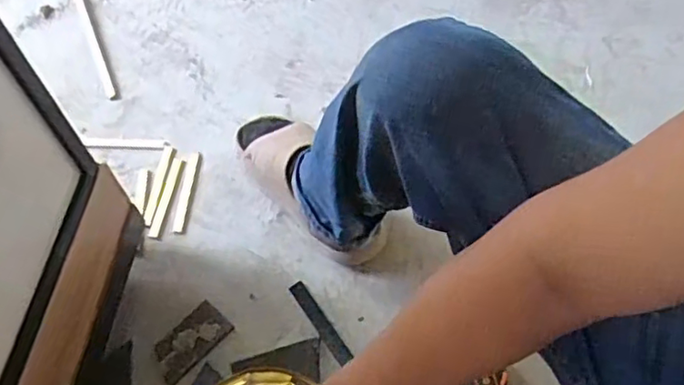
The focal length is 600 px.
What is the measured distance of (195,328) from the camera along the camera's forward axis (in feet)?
2.680

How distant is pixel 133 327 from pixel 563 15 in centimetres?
92.9

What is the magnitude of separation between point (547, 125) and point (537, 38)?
0.746m

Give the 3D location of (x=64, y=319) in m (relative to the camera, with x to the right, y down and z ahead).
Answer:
(-0.333, 0.153, 0.741)

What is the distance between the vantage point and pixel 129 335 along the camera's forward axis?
31.76 inches

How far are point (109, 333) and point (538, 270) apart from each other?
619 millimetres

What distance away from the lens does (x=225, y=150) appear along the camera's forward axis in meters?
0.970

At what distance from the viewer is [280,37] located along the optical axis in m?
1.082

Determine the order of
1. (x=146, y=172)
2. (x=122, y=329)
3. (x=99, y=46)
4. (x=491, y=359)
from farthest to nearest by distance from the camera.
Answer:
(x=99, y=46), (x=146, y=172), (x=122, y=329), (x=491, y=359)

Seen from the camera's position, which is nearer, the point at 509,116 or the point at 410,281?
the point at 509,116

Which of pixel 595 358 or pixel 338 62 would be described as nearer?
pixel 595 358

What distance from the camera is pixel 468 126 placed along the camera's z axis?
0.412m

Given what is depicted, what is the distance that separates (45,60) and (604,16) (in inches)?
39.43

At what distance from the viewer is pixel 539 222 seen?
0.353 m

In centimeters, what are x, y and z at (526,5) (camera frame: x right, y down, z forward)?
(34.9, -35.3, 113.5)

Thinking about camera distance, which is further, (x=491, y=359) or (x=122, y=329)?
(x=122, y=329)

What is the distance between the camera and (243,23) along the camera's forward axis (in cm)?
109.5

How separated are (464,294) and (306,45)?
2.552 ft

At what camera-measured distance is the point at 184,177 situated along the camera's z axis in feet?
3.079

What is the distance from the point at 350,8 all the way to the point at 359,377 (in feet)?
2.762

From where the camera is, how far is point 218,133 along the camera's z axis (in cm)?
98.6

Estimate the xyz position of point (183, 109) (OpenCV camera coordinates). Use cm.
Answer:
(-25.8, -13.5, 100.1)

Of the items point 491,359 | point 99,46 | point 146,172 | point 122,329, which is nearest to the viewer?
point 491,359
